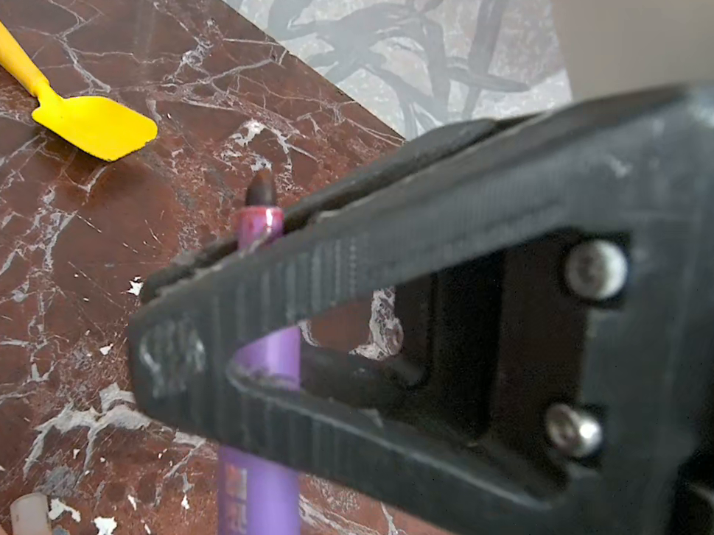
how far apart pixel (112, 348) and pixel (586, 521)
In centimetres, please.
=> ~26.6 centimetres.
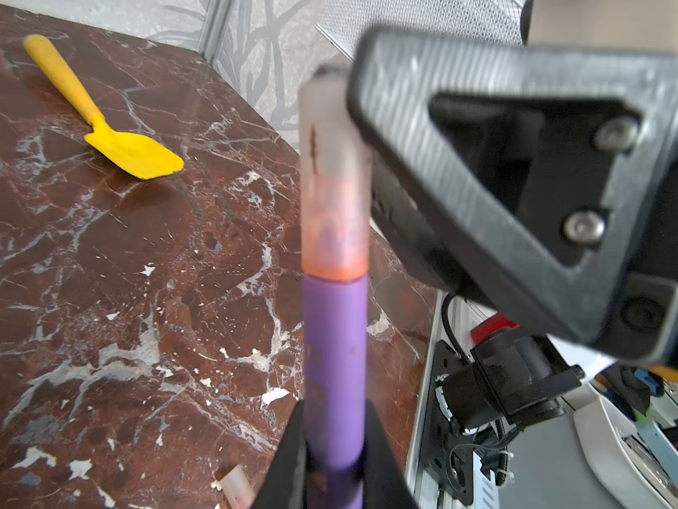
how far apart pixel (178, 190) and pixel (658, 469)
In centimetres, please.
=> ~88.0 centimetres.
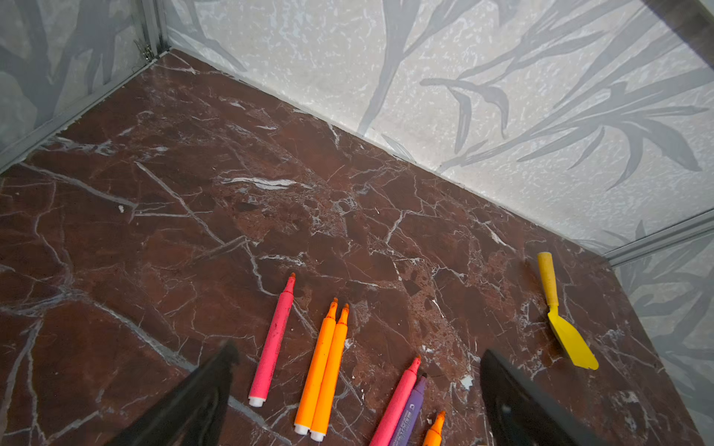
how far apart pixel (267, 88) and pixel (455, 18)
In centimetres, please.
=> ~33.8 centimetres.
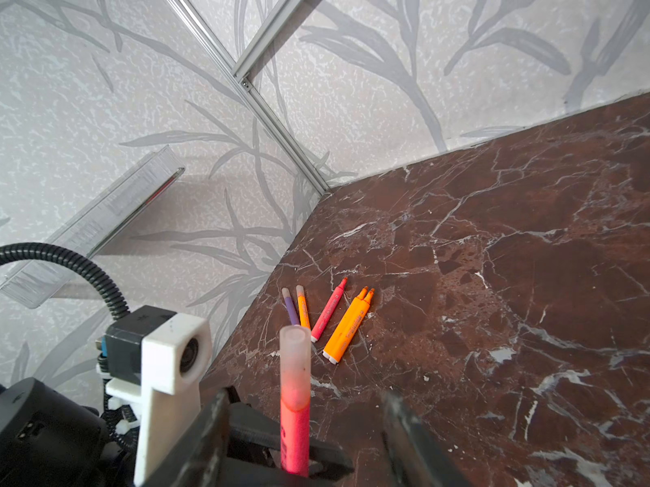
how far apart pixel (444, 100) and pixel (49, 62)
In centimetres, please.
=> ~77.6 centimetres.
